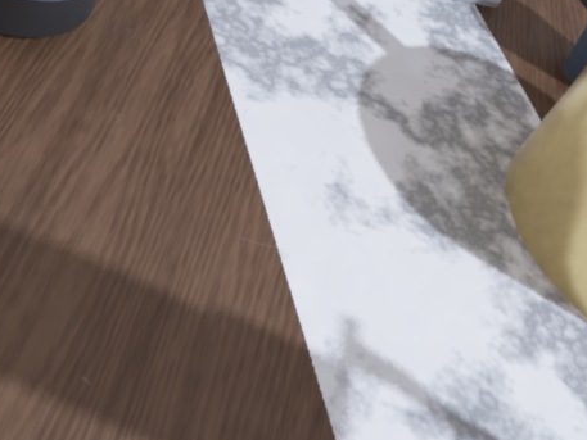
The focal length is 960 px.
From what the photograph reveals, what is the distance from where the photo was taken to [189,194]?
50.7 centimetres

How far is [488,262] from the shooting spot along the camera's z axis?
577 mm

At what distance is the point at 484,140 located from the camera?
2.157 feet

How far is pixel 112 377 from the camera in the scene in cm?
41.6

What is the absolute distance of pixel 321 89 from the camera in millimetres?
617

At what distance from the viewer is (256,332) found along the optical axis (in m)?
0.467

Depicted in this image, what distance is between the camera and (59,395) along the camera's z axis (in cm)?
39.9

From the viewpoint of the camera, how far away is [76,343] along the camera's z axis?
1.374ft

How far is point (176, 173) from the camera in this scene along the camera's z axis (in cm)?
51.2
